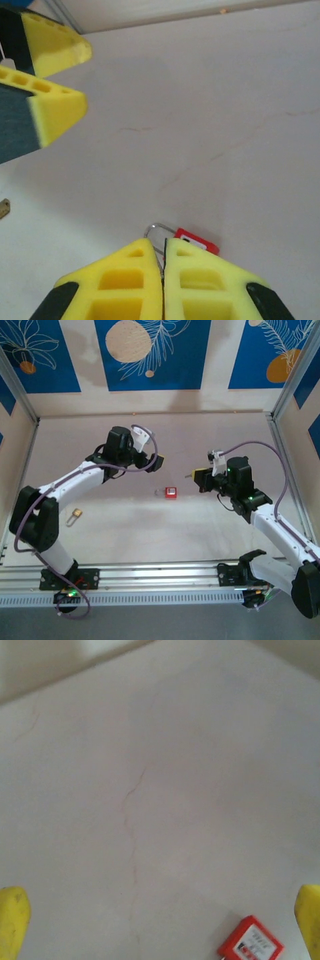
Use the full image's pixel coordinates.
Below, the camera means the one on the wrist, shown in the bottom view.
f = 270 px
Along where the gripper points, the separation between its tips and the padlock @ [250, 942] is 88 mm.
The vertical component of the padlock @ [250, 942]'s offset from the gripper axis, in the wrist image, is 143 mm down.
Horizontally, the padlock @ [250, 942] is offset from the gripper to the right.
